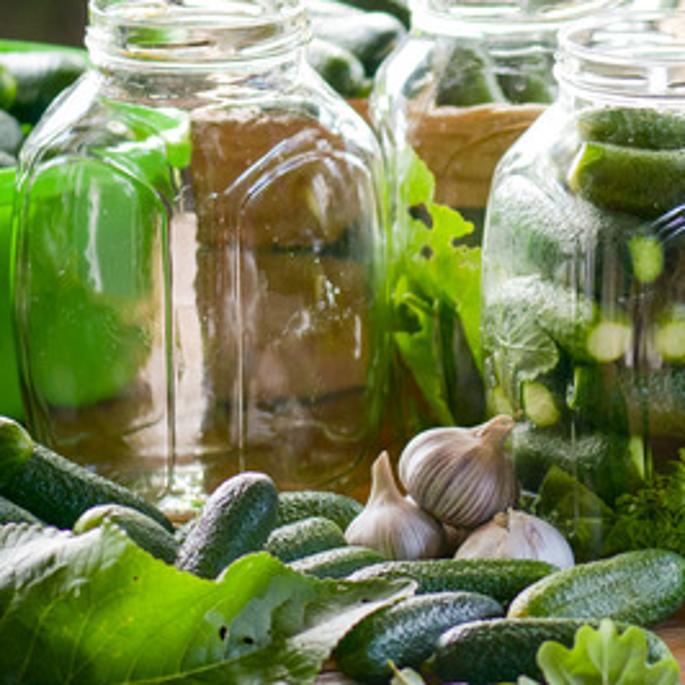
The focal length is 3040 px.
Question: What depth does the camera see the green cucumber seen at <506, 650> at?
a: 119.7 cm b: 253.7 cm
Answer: a: 119.7 cm

